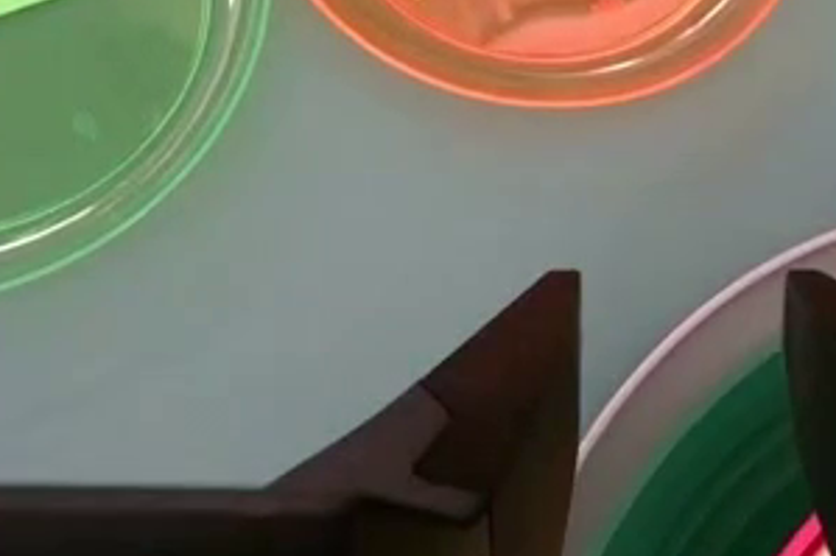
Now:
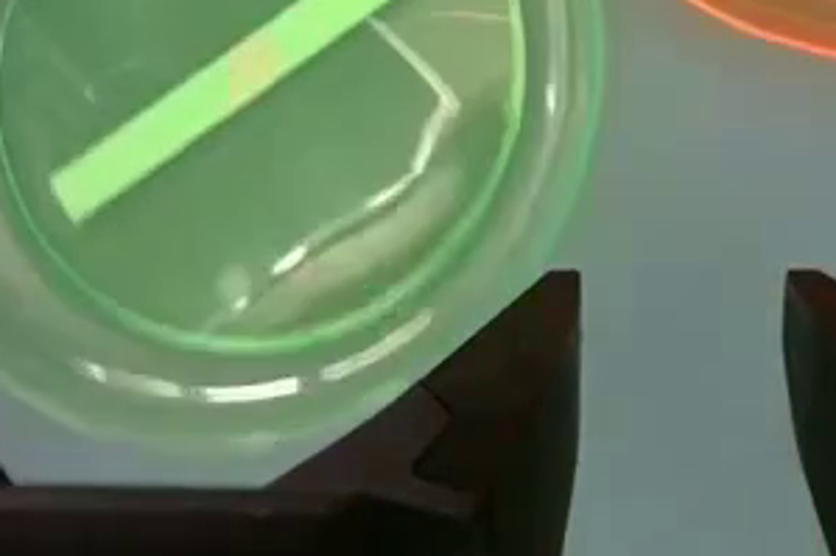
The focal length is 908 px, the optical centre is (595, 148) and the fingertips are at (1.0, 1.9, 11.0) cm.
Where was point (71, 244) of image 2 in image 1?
out of view
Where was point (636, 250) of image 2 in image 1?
[254, 218]
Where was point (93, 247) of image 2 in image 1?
out of view
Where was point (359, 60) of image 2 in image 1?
[60, 20]
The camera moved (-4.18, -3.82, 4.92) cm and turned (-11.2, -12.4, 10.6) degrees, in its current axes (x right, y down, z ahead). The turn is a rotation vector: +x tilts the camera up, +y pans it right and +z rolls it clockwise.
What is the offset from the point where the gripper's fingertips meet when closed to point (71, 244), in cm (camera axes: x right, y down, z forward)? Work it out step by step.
Match in image 1: out of view, so can't triangulate
Depth ≈ 19.3 cm
Right of the camera ≈ -11.3 cm
Down from the camera ≈ 2.1 cm
Offset = (right, down, depth) − fingertips = (-11.3, 2.1, 19.3) − (1.0, 1.9, 11.0) = (-12.3, 0.2, 8.3) cm
Between the fingers? no
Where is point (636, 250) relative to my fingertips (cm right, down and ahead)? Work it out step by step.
Match in image 1: (254, 218)
Lens distortion: small
With the camera's turn undone = (254, 218) rotated by (11.2, 12.4, -10.6) degrees = (466, 82)
Disparity in x = 466 − 636 = -170 px
Pixels from centre = 466 − 595 = -129 px
Depth = (focal length × move right − pixels from centre × move ahead) / disparity = (908 × (-4.18) − (-129) × 4.92) / (-170) = (-3795.44 − (-634.68)) / (-170) = -3160.76 / (-170) = 18.6 cm
Right of the camera = (x − centre x) × depth / focal length = (636 − 595) × 18.6 / 908 = 0.8 cm
Down from the camera = (y − centre y) × depth / focal length = (250 − 148) × 18.6 / 908 = 2.1 cm
Offset = (right, down, depth) − fingertips = (0.8, 2.1, 18.6) − (1.0, 1.9, 11.0) = (-0.2, 0.2, 7.6) cm
Between the fingers? no
